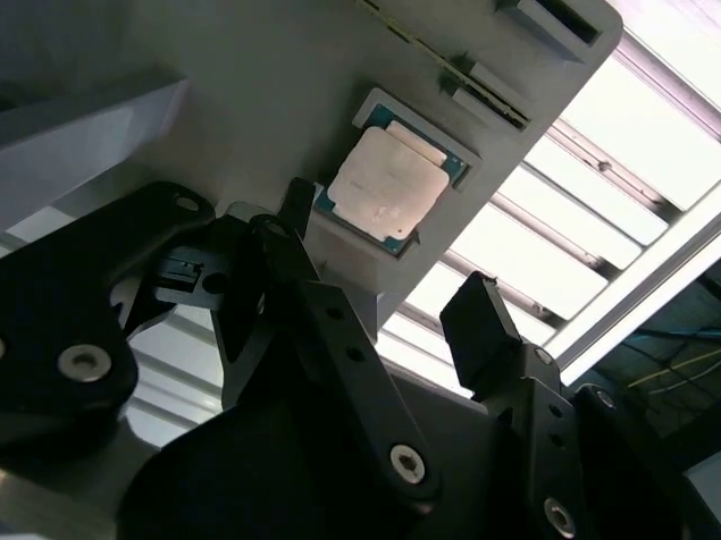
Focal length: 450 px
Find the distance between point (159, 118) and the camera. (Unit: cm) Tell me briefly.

The distance between the lens and point (159, 118) is 18.7 cm.

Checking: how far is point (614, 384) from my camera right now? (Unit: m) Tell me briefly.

Measured from the camera, point (614, 384) is 1.356 m away.

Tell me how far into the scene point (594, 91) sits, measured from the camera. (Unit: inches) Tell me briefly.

The distance between the lens and point (594, 91) is 7.7 in.

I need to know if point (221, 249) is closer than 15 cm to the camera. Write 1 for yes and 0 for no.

1

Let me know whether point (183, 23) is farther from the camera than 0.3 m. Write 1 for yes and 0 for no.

0

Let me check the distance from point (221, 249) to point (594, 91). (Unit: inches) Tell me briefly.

The vector from point (221, 249) to point (594, 91) has a length of 7.0 in.

